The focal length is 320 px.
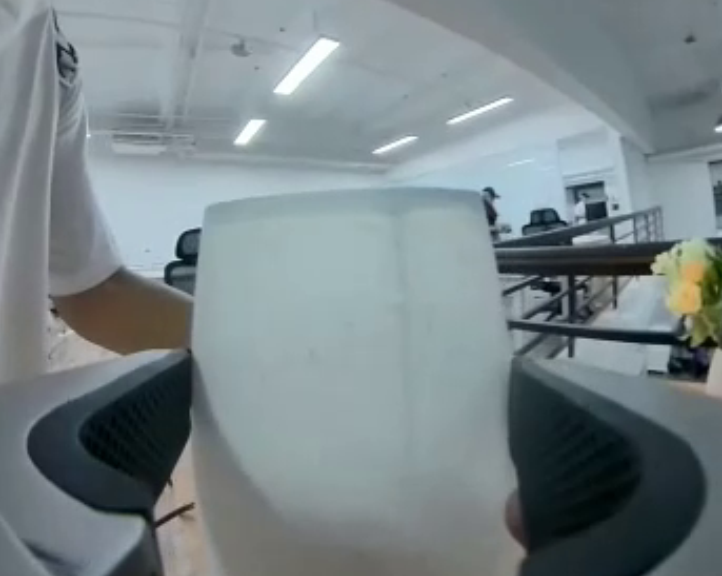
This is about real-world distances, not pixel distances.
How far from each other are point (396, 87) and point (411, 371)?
529.2 cm

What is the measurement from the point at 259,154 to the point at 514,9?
5.16 metres

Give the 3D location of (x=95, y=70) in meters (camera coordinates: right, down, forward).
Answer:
(-3.295, -2.424, 2.557)

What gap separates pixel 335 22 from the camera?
2581 mm

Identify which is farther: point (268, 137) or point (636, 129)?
point (268, 137)

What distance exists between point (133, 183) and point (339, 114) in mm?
3854

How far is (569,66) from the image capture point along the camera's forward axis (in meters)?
1.74

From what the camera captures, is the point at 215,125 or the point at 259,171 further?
the point at 259,171

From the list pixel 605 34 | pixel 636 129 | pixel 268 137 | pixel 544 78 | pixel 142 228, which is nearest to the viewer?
pixel 544 78

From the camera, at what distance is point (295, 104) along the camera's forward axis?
180.77 inches

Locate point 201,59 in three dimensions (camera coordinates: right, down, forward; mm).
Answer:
(-1962, -2632, 2901)

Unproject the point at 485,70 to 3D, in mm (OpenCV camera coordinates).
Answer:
(1902, -3102, 3791)

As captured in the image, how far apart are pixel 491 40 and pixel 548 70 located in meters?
0.69

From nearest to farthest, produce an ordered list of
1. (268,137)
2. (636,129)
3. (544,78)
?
1. (544,78)
2. (636,129)
3. (268,137)

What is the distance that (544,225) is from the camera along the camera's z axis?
2999 mm

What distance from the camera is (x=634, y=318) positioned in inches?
93.09

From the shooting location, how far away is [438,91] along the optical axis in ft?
14.78

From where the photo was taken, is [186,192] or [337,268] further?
[186,192]

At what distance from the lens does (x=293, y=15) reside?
2407 millimetres

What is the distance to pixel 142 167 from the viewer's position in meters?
4.40

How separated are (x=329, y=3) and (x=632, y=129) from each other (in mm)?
4117

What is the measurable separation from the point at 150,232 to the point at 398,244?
5824 millimetres

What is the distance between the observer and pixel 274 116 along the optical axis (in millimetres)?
4975
